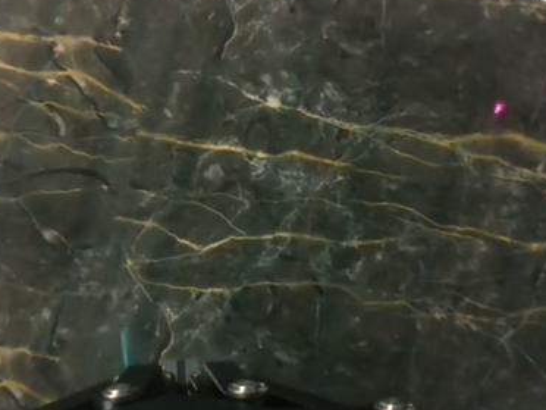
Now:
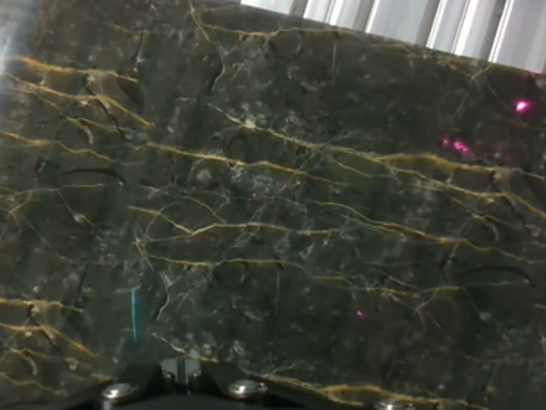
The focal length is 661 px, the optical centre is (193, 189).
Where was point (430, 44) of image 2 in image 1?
out of view
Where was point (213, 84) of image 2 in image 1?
[223, 50]
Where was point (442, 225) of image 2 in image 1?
[532, 227]
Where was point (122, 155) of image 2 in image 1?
[105, 149]
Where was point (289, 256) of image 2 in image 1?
[331, 276]
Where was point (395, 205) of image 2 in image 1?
[471, 202]
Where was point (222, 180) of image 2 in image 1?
[238, 177]
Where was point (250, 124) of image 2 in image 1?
[273, 101]
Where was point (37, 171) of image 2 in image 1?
out of view
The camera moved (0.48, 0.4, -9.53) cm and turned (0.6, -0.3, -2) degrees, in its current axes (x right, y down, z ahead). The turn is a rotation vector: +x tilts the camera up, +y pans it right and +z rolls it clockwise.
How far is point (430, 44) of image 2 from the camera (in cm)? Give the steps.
Same point in image 1: out of view, so can't triangulate
Estimated depth ≈ 38.6 cm
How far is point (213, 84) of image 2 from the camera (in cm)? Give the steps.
Same point in image 1: (223, 50)
Lens distortion: small
With the camera's turn undone = (223, 50) rotated by (-0.6, 0.3, 2) degrees = (231, 58)
Disparity in y = 58 - 84 = -26 px
Pixels from centre = 58 - 189 = -131 px
Depth = (focal length · move down - pixels from centre · move ahead) / disparity = (661 · 0.4 - (-131) · (-9.53)) / (-26) = (264.4 - 1248.43) / (-26) = -984.03 / (-26) = 37.8 cm
